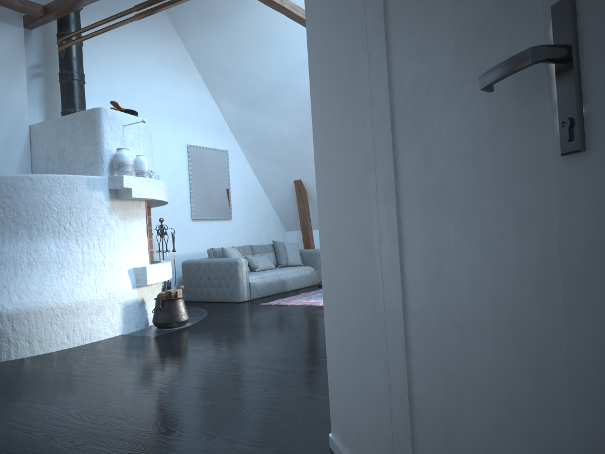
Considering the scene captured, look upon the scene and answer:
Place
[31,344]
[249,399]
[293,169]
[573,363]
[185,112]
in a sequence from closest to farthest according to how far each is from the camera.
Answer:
[573,363]
[249,399]
[31,344]
[185,112]
[293,169]

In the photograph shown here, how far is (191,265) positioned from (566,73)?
7.21 meters

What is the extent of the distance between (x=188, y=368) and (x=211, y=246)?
5.05 metres

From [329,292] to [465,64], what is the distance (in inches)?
49.2

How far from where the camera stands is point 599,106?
677 millimetres

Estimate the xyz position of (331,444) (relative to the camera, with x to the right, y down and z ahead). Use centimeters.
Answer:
(12, 90, 217)

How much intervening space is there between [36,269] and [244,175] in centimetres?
520

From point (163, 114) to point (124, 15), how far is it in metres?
2.60

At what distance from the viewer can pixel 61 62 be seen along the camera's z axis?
609cm

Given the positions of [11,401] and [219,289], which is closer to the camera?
[11,401]

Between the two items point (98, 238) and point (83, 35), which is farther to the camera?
point (83, 35)

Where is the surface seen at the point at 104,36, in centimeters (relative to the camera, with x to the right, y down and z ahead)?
(-267, -257, 708)

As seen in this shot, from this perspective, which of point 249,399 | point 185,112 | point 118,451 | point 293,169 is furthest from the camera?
point 293,169

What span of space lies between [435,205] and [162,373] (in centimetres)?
292

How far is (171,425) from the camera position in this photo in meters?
2.56

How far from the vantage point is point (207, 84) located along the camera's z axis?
28.7 feet

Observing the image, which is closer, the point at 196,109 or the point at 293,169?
the point at 196,109

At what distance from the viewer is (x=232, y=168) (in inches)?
363

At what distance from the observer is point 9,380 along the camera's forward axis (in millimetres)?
3644

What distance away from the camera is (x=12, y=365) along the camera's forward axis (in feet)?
13.5

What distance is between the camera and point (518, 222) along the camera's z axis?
87 centimetres

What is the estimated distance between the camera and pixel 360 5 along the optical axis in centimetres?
154

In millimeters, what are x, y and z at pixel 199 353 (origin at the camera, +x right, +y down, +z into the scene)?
(-814, 1000, 4136)
